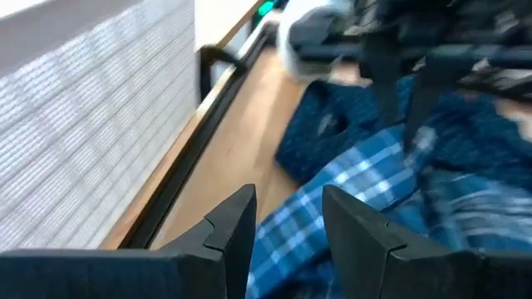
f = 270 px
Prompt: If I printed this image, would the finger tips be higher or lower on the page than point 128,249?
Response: higher

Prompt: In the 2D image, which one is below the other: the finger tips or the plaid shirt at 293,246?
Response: the plaid shirt at 293,246

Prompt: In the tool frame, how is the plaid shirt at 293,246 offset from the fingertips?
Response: right: 7 mm, down: 72 mm and forward: 59 mm

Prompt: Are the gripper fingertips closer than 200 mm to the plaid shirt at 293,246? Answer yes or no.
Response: yes

